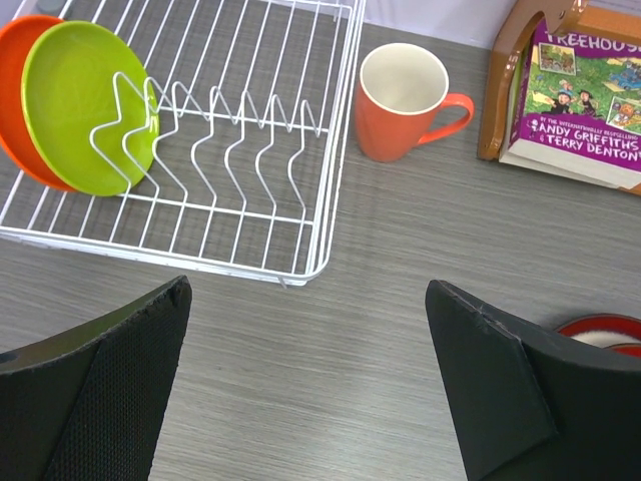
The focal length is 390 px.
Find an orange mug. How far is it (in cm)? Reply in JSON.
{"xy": [401, 100], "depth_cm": 42.7}
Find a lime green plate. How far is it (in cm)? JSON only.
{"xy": [80, 100], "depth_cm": 34.4}
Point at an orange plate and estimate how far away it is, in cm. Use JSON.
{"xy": [20, 60], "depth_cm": 30.8}
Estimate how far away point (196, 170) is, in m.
0.43
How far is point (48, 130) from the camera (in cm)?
31.7
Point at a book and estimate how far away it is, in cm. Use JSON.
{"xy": [581, 110], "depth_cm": 38.6}
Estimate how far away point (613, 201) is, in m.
0.44
